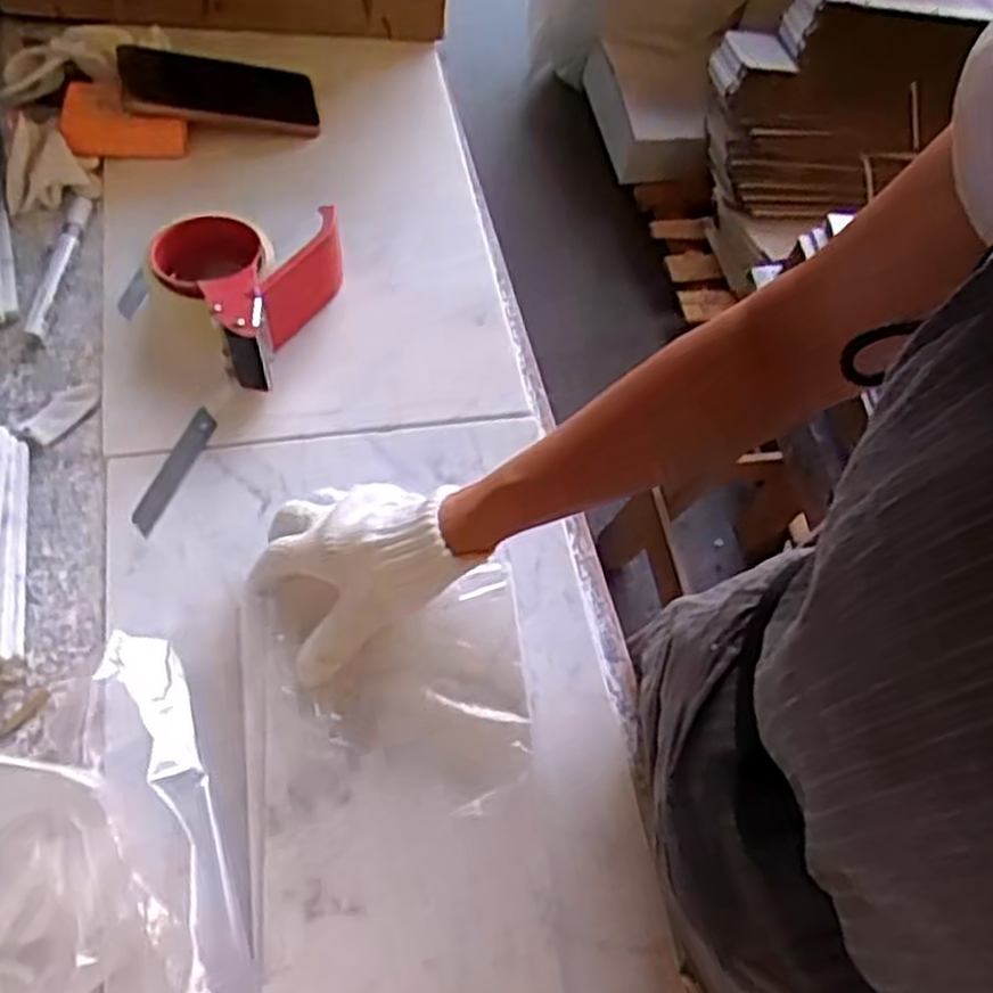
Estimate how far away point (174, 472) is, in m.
0.604
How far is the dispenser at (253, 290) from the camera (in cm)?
64.7
